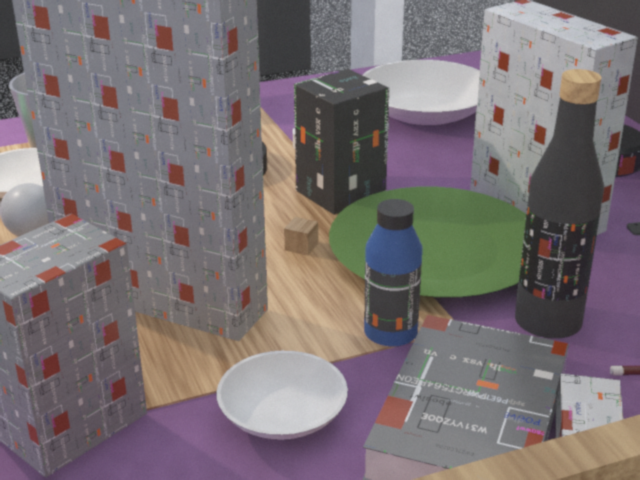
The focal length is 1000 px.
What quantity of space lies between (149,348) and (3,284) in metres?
0.219

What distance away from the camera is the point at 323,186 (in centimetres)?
105.9

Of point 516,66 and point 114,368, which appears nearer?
point 114,368

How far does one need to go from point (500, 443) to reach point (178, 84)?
1.174ft

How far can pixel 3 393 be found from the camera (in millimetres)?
719

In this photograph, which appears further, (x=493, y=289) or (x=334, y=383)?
(x=493, y=289)

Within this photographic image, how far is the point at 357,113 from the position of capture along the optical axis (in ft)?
3.350

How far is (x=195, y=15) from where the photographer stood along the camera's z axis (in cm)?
73.0

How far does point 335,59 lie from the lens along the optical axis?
11.023 ft

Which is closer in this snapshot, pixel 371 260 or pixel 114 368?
pixel 114 368

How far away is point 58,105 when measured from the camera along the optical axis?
831mm

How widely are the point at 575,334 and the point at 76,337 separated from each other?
1.420 feet

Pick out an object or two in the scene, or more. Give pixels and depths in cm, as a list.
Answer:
- box (66, 343): 69.8 cm
- ball (24, 209): 98.6 cm

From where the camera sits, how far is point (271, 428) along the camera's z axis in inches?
30.21

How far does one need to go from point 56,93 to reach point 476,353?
15.85 inches

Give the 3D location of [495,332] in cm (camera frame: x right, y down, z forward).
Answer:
(14.5, 7.6, 82.9)

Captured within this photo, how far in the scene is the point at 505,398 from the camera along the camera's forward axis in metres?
0.757

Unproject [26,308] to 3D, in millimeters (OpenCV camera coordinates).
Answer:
(-193, 45, 660)
